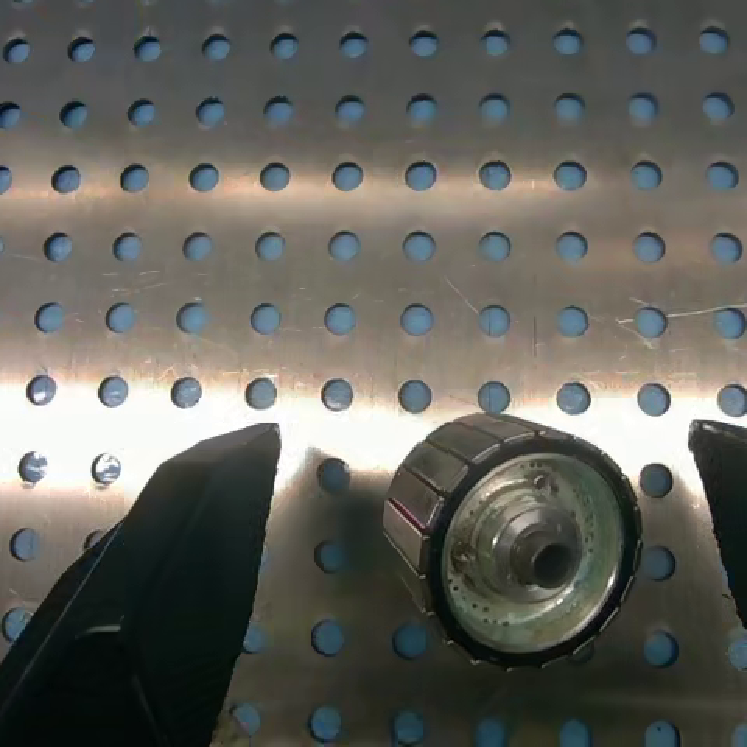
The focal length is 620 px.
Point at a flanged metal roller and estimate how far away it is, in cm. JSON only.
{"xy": [511, 520], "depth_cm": 8.5}
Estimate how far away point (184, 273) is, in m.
0.13
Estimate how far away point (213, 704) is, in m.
0.07
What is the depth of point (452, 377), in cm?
12.8
